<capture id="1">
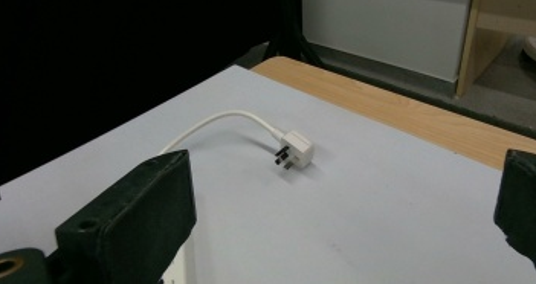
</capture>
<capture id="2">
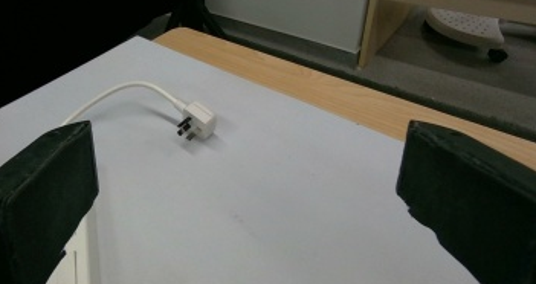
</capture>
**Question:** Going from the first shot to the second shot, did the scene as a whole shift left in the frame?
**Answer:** yes

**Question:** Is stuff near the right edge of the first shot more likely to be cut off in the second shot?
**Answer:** no

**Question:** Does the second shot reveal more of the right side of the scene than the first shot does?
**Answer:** yes

